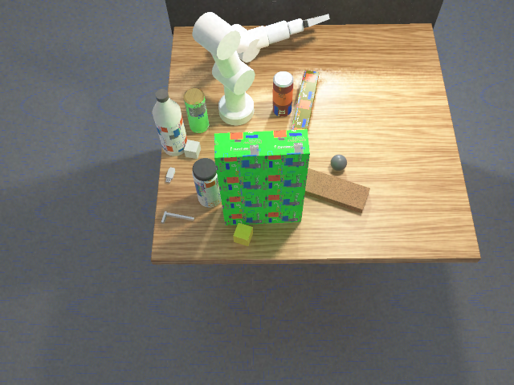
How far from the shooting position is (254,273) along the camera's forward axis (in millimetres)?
1967

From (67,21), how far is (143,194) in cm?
104.8

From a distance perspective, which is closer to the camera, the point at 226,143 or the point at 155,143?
the point at 226,143

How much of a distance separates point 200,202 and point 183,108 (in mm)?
310

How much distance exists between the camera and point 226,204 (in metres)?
1.241

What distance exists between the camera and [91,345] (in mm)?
1853

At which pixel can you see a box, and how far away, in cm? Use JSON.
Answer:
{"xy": [336, 190], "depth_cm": 136.1}

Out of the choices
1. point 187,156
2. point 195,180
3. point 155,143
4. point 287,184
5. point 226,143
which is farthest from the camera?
point 155,143

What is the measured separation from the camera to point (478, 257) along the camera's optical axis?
1292 mm

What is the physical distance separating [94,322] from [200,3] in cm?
112.4

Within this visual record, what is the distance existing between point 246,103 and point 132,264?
838 mm

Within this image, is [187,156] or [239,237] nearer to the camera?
[239,237]

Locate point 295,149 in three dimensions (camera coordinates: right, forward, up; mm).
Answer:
(75, 1072, 85)

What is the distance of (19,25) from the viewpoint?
2.580m

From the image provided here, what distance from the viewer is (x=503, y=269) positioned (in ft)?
6.422

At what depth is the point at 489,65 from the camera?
2.414 metres

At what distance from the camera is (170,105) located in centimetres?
129.4

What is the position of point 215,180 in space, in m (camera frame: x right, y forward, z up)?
(-0.097, 1.266, 0.027)
